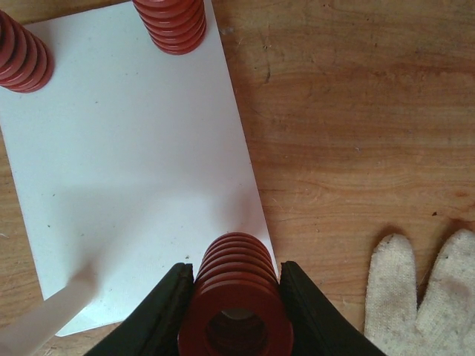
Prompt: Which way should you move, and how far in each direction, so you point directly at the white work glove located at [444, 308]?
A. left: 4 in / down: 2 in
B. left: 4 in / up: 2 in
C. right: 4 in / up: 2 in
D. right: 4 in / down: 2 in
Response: D

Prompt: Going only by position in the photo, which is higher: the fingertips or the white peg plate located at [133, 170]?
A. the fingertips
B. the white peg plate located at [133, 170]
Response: B

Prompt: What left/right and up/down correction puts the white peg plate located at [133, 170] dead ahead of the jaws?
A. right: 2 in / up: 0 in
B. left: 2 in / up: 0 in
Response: B

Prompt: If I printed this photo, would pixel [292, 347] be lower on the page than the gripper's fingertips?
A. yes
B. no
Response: A

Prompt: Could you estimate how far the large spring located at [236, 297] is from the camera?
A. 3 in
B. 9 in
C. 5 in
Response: A

